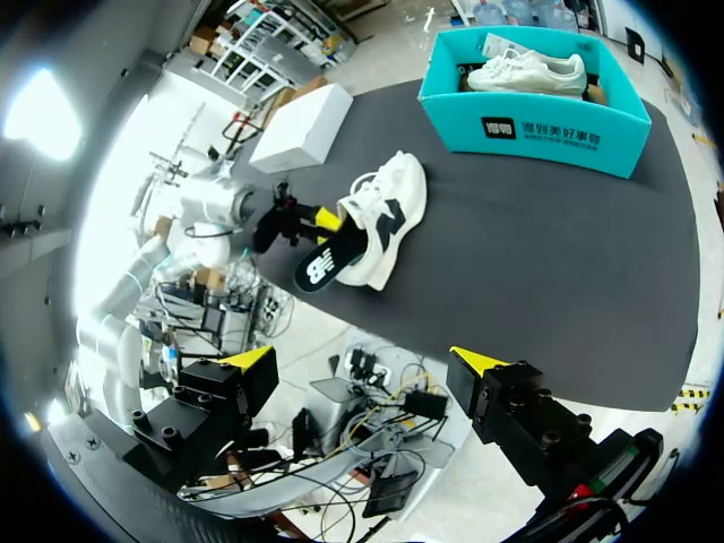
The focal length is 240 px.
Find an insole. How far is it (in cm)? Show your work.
Pixel: (345, 246)
Edge pixels: (320, 246), (341, 269)
Apparent span = √((341 − 320)² + (269 − 246)²) = 31 px
Actual span ≈ 5.0 cm
Depth = focal length × actual span / apparent span = 240 × 5.0 / 31 = 38.7 cm
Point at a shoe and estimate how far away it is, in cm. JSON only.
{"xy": [386, 203], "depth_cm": 41.8}
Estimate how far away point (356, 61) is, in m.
2.35
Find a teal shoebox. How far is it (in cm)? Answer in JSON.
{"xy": [468, 130], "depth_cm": 35.1}
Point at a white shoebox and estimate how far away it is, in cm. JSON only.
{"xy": [298, 138], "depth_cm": 63.0}
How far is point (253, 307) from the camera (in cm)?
193.5
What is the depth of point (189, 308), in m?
1.79
